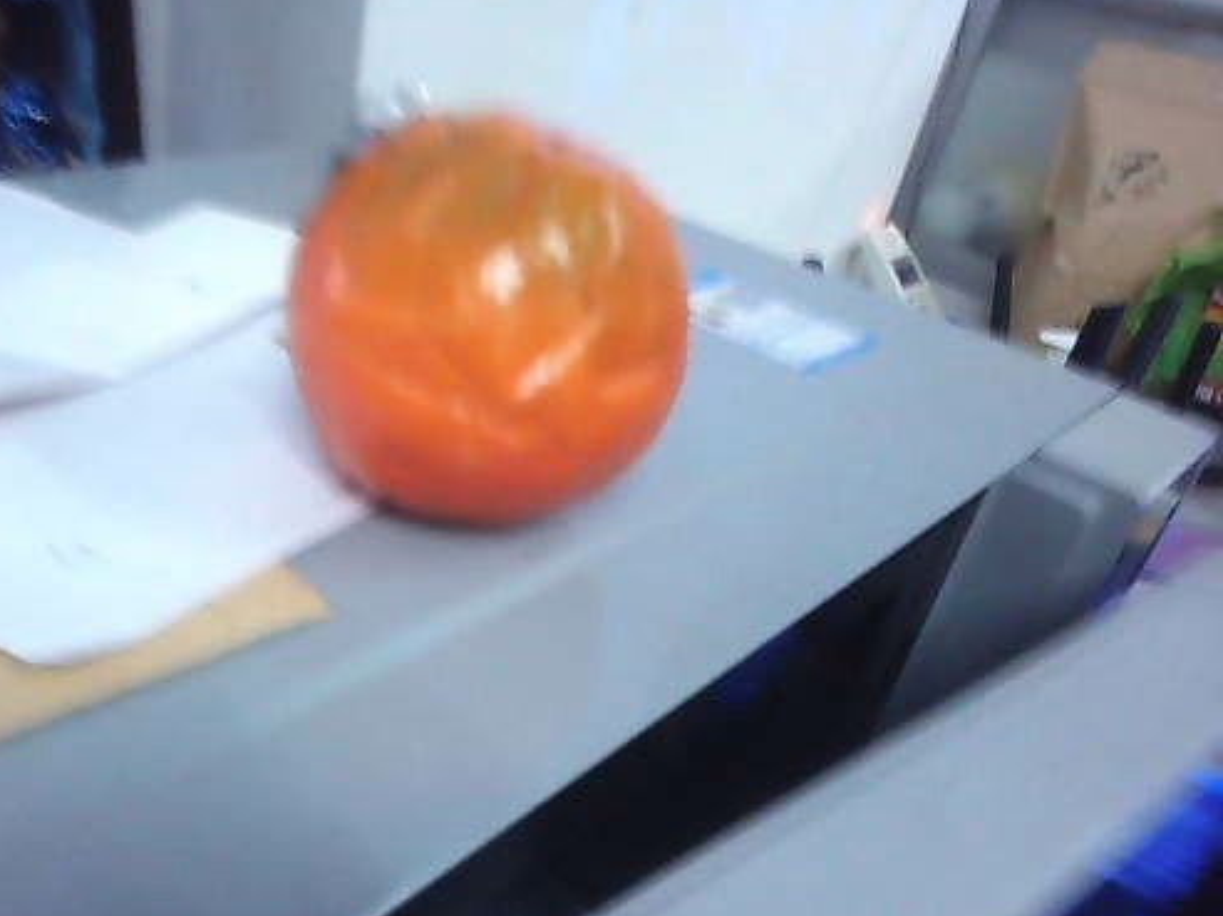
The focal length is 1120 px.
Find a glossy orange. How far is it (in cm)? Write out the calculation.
Pixel: (487, 306)
Edges: (487, 115), (487, 522)
Apparent size = 522 − 115 = 407 px
Actual size ≈ 7.2 cm
Distance = focal length × actual size / apparent size = 1120 × 7.2 / 407 = 19.8 cm
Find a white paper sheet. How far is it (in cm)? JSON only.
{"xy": [58, 529], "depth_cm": 19.7}
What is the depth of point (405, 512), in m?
0.222
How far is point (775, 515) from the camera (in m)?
0.245
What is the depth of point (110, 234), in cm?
31.6
